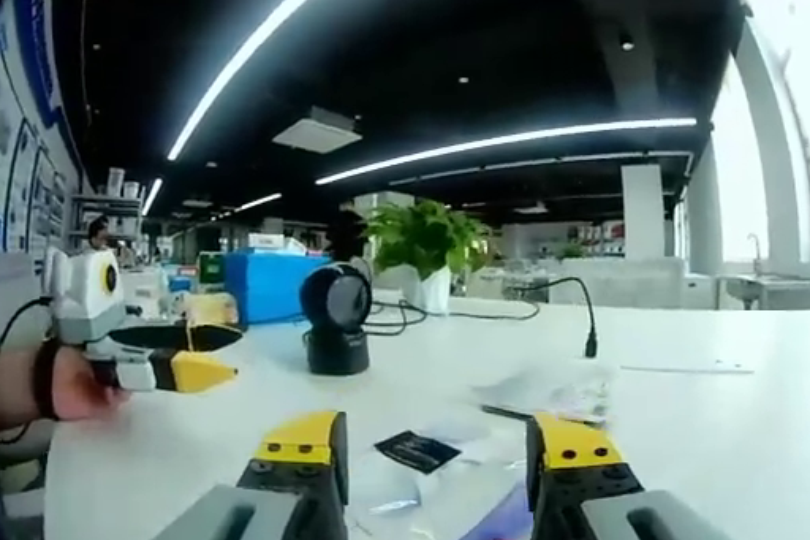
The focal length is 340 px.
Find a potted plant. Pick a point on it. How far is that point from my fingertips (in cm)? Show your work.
Where the fingertips would meet: at (479, 395), depth ≈ 12.8 cm
Potted plant: at (429, 238), depth ≈ 86.1 cm
Forward = object depth − fingertip depth = 86.1 − 12.8 = 73.3 cm
Right of the fingertips ≈ -6.8 cm
Down from the fingertips ≈ -10.7 cm
Total distance = √(forward² + right² + down²) = √(73.3² + (-6.8)² + (-10.7)²) = 74.4 cm
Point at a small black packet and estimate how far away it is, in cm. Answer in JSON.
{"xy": [408, 448], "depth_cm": 21.8}
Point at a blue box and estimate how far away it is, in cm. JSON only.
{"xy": [261, 279], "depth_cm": 60.1}
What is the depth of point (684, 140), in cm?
368.1
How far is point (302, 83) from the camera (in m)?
2.92
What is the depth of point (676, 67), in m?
2.30
